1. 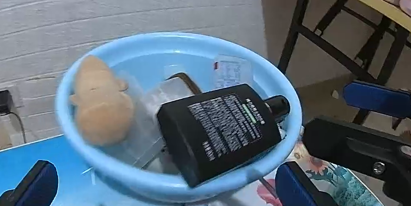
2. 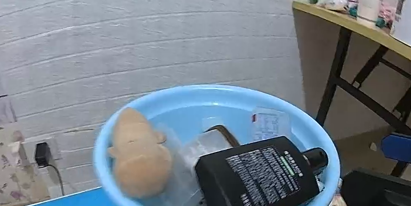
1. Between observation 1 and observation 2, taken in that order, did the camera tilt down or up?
Up
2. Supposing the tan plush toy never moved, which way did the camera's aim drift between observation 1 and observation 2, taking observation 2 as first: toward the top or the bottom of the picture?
The bottom
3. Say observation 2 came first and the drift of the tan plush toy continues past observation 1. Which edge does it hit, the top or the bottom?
The top
